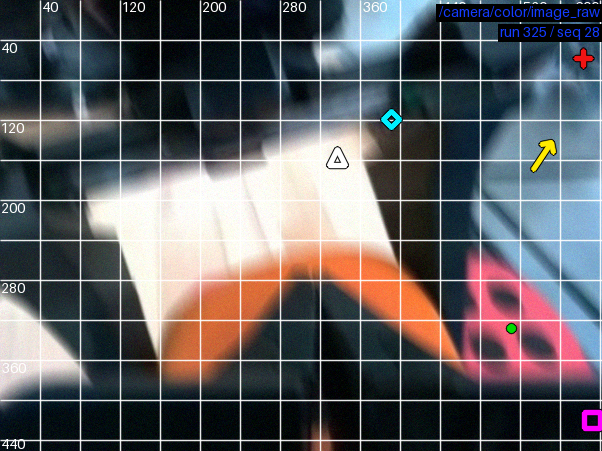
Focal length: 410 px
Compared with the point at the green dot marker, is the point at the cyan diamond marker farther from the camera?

no

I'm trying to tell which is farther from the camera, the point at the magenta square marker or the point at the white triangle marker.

point at the white triangle marker

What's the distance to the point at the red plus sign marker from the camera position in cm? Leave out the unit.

283.3

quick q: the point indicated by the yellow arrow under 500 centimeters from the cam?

yes

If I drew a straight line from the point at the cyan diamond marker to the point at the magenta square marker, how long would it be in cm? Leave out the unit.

10.5

